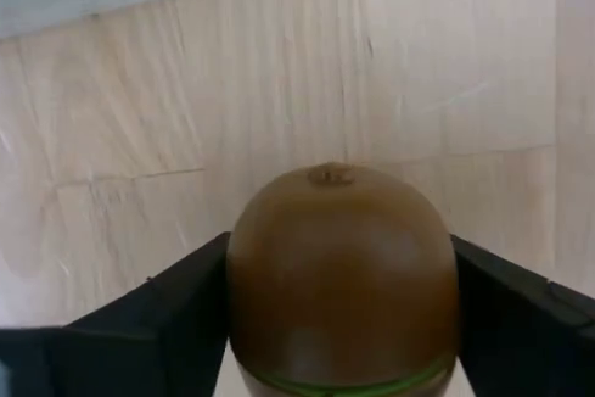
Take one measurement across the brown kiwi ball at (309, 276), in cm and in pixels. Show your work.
Physical size ≈ 4.5 cm
Endpoints: (228, 278), (455, 273)
Apparent size = √((455 − 228)² + (278 − 273)²) = 227 px
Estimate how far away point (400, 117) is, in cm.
10.3
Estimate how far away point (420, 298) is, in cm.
7.1
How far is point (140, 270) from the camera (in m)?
0.118
